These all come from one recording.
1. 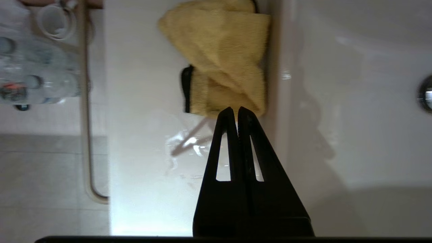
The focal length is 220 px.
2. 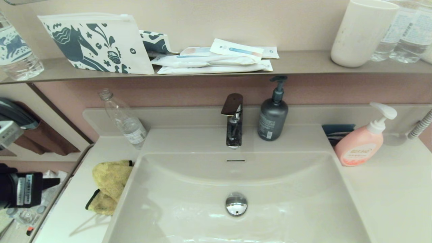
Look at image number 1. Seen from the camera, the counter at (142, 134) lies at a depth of 0.316 meters.
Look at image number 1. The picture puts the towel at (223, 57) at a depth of 0.255 meters.
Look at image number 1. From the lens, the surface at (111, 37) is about 0.308 meters away.
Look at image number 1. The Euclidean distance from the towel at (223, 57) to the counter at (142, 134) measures 0.159 meters.
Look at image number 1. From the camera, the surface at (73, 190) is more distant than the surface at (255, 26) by 0.961 meters.
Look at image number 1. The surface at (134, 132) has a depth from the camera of 0.316 meters.
